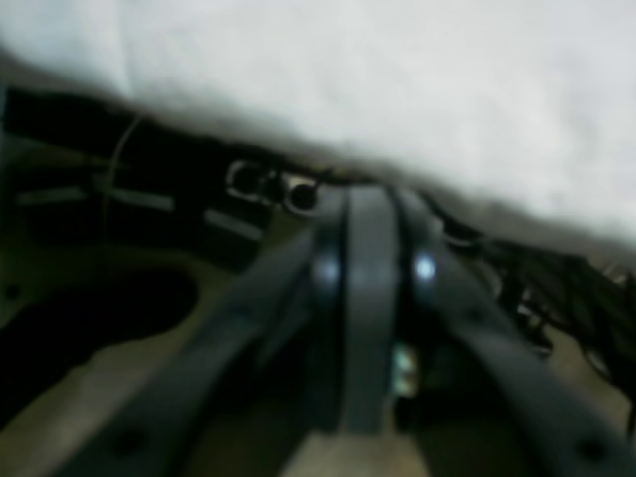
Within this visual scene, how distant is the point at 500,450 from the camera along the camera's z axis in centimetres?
6.9

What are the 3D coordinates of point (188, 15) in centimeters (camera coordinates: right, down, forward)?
(-2.9, -5.0, 13.5)

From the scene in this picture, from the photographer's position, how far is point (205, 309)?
0.956 meters

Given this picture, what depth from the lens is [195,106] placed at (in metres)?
0.142

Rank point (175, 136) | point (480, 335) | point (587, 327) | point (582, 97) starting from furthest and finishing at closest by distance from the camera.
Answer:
point (175, 136) > point (587, 327) > point (582, 97) > point (480, 335)

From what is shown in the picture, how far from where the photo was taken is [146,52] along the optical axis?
0.138 metres

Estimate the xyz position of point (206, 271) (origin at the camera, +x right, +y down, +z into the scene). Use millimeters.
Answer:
(-176, 53, 945)

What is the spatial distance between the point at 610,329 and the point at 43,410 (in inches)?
35.51

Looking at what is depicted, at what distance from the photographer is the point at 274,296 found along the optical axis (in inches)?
3.56

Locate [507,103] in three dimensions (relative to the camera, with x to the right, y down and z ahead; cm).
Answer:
(4.4, -3.2, 13.5)

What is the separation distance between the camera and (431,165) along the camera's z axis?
5.54 inches

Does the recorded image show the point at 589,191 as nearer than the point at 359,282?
No

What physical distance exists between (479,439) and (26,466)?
115.9 centimetres

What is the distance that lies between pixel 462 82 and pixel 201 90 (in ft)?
0.200

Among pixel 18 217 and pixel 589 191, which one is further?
pixel 18 217

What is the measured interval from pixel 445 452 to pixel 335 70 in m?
0.088

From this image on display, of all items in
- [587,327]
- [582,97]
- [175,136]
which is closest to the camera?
[582,97]

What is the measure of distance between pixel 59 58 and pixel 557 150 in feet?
0.389

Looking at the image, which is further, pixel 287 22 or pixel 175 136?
pixel 175 136

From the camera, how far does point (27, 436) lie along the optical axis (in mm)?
1020

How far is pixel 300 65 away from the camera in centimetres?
13.6

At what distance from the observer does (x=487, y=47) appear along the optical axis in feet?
0.431
